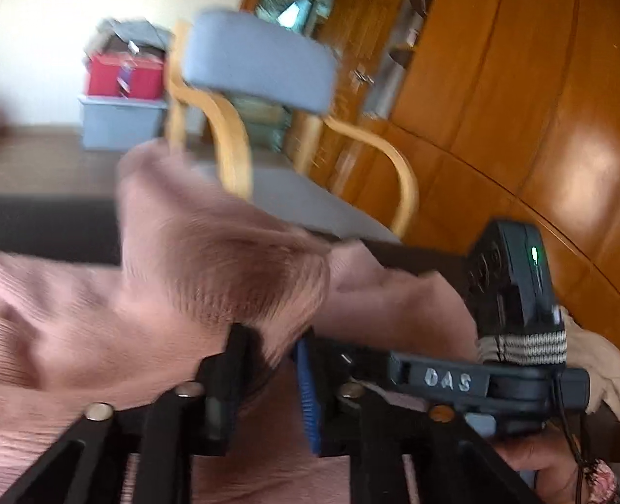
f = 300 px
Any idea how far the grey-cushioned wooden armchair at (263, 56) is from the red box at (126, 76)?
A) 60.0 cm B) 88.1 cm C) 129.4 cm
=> C
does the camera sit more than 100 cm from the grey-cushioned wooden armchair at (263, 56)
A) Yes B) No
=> B
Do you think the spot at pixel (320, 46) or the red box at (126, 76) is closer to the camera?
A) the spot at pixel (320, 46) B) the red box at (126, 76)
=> A
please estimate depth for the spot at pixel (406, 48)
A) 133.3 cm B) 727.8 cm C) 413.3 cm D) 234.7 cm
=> A
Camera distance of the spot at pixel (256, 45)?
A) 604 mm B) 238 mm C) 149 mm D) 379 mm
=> A
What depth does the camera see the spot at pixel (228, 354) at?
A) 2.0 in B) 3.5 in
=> B
